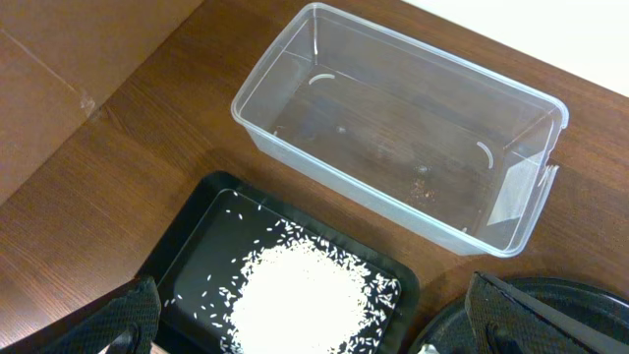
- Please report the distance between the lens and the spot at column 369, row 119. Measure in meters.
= 0.441
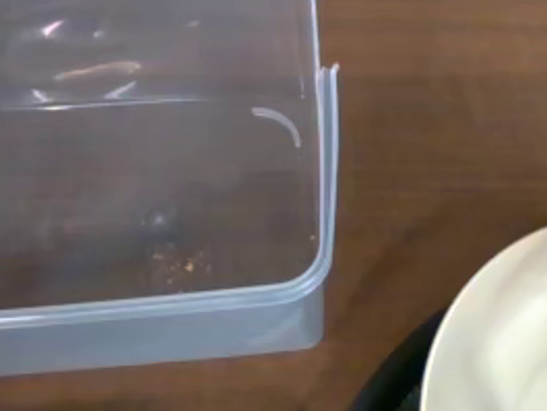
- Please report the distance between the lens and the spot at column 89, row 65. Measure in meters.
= 0.415
